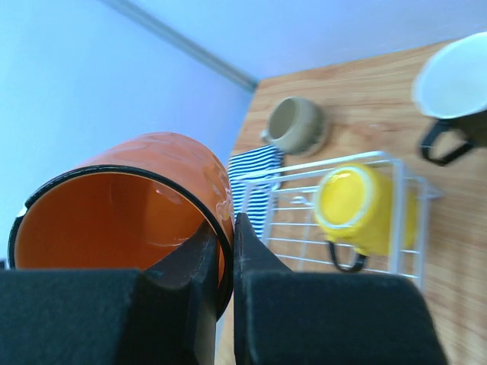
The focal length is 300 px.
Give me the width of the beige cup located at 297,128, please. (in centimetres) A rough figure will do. approximately 11 cm
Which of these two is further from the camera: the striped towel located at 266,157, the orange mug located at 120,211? the striped towel
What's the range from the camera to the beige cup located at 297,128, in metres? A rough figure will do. approximately 0.49 m
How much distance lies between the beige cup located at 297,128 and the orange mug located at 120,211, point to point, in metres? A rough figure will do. approximately 0.38 m
